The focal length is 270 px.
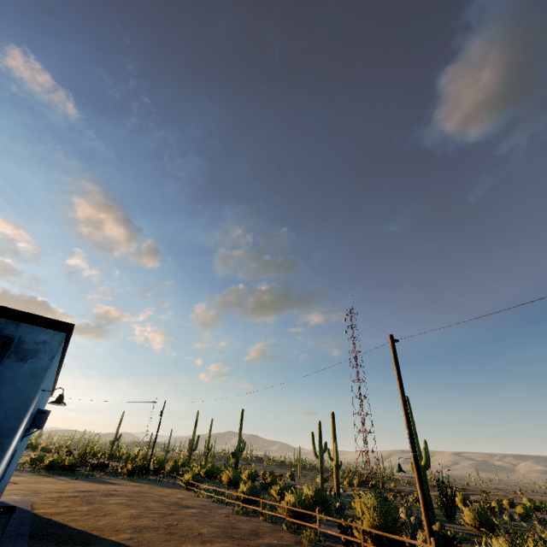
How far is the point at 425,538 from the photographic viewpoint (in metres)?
11.0

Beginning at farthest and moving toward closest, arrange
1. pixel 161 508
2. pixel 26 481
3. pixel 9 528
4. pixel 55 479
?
pixel 55 479 → pixel 26 481 → pixel 161 508 → pixel 9 528

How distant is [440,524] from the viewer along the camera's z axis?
18.2 m

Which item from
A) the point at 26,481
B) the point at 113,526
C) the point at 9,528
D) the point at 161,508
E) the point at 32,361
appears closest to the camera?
the point at 32,361

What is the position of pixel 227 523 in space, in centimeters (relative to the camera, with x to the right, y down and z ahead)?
(-220, 1204, 1317)

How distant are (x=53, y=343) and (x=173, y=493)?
78.4ft

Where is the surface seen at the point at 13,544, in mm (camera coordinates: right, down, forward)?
(-7326, 7639, 7699)

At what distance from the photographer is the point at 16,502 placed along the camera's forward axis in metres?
13.4

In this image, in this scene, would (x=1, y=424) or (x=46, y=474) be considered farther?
(x=46, y=474)

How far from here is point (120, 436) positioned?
67.8 meters

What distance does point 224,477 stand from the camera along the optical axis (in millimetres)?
34750

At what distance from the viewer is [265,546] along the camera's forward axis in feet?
32.0

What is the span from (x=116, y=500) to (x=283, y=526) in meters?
10.3

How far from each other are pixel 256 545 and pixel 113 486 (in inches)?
835

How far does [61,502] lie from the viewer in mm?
14680

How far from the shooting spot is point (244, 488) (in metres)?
20.4

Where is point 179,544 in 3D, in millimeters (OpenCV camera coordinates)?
(-3069, 8871, 8969)

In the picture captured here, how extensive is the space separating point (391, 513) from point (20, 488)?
75.0ft

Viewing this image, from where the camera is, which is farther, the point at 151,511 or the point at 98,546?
the point at 151,511

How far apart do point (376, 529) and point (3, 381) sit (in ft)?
42.9

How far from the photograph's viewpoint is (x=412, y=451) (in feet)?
31.8

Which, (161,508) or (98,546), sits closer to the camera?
(98,546)

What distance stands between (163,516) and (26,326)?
11900mm
